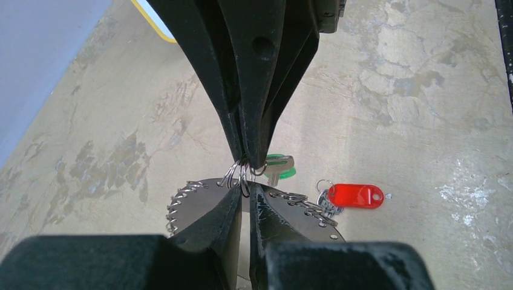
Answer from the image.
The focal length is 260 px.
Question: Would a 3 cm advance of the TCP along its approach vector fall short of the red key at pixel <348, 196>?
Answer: Yes

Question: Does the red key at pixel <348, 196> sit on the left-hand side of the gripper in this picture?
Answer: No

